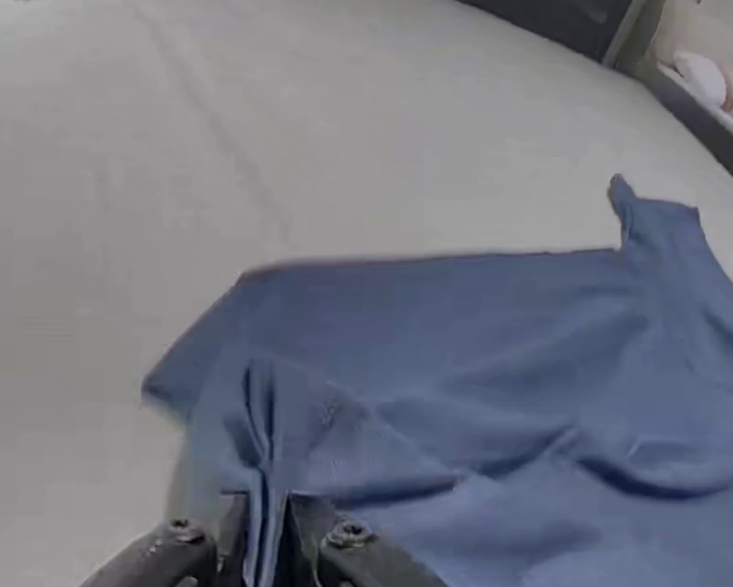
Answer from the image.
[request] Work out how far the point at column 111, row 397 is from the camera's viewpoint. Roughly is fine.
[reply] About 8 inches.
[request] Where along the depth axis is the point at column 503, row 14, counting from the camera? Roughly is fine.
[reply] About 103 inches.
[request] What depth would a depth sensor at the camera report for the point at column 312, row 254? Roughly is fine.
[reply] About 12 inches.
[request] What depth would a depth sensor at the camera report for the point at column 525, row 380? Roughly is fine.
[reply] About 10 inches.
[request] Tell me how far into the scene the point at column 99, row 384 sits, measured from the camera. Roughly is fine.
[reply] About 8 inches.
